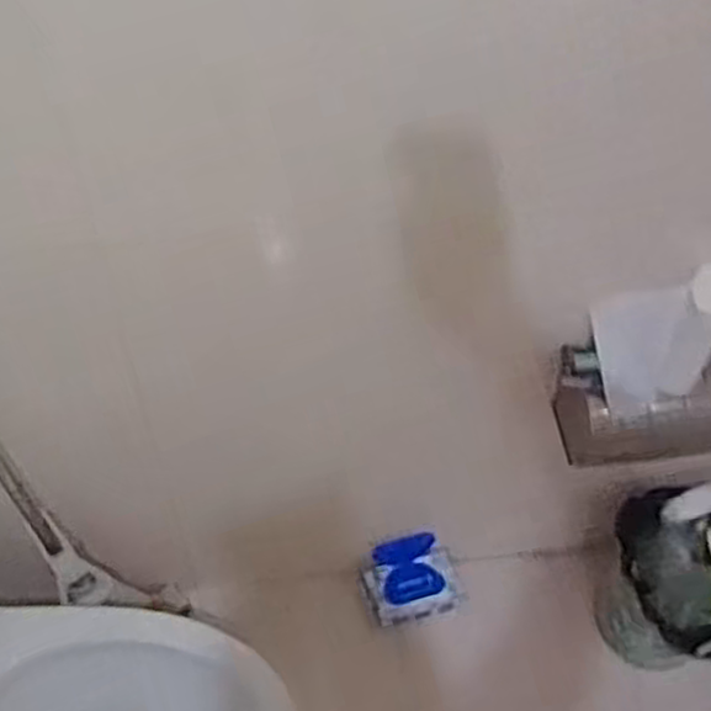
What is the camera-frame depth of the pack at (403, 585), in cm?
154.4
